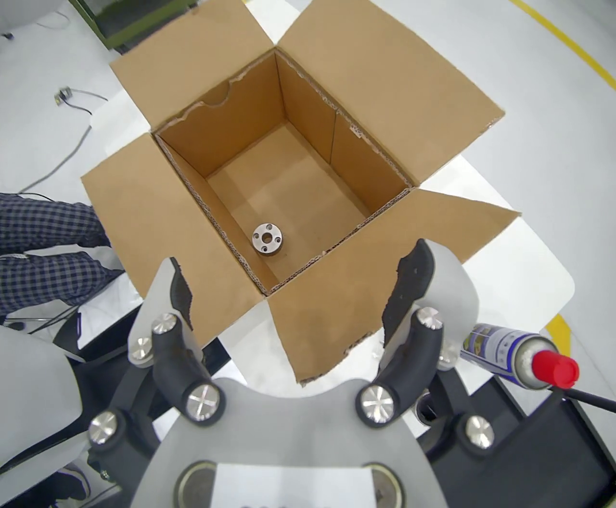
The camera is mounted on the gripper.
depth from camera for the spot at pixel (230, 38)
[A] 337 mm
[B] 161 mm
[A]

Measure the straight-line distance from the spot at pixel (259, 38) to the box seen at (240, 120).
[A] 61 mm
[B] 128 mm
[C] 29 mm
[B]

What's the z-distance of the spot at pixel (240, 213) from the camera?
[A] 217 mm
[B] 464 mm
[B]

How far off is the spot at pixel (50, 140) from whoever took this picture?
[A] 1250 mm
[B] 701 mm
[A]

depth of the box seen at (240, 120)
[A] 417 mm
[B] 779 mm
[A]

